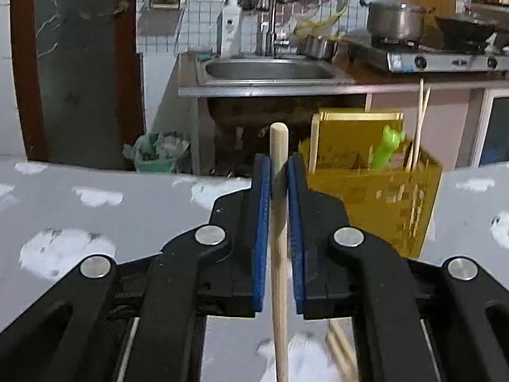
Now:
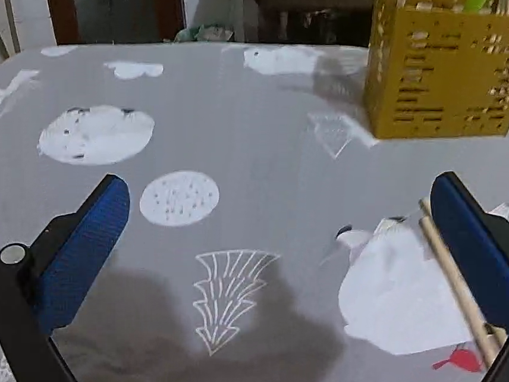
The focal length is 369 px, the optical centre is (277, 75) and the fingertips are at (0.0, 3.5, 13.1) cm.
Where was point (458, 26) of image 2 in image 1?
[364, 183]
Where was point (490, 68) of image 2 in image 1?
[395, 211]
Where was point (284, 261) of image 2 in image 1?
[214, 366]
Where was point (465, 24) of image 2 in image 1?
[369, 181]
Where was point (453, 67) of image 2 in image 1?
[361, 213]
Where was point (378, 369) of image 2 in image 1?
out of view
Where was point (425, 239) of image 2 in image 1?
[329, 351]
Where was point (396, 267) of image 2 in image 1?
[303, 371]
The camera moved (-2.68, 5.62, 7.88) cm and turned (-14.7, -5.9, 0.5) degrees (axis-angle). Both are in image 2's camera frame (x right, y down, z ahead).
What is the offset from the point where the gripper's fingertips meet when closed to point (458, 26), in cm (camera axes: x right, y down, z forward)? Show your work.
Match in image 1: (364, 183)
Lens distortion: too large to triangulate
Estimated depth ≈ 27.7 cm
Right of the camera ≈ 15.0 cm
Down from the camera ≈ -4.0 cm
Offset = (right, down, depth) - fingertips = (15.0, -4.0, 27.7) - (0.0, 3.5, 13.1) = (15.0, -7.5, 14.6) cm
Is that point where the fingertips would close? no
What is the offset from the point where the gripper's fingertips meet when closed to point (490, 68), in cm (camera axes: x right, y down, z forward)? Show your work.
Match in image 1: (395, 211)
Lens distortion: too large to triangulate
Estimated depth ≈ 29.5 cm
Right of the camera ≈ 19.3 cm
Down from the camera ≈ -0.6 cm
Offset = (right, down, depth) - fingertips = (19.3, -0.6, 29.5) - (0.0, 3.5, 13.1) = (19.3, -4.1, 16.4) cm
Is that point where the fingertips would close? no
